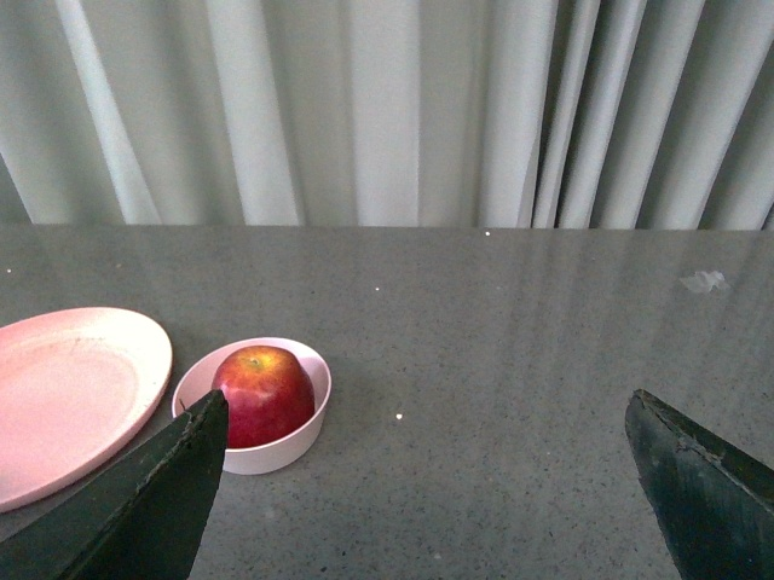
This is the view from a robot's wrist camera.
Input: Does the end effector need a leftward or rightward shift to align with the apple?
Output: left
Input: By how much should the gripper move forward to bring its tips level with the bowl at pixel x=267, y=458, in cm? No need to be exact.
Output: 16 cm
Input: Would the gripper have to move left or right to meet the bowl?
Output: left
Input: I need the approach-axis distance from the fingertips to the apple. In cm, please. No need to be exact.
Output: 19 cm
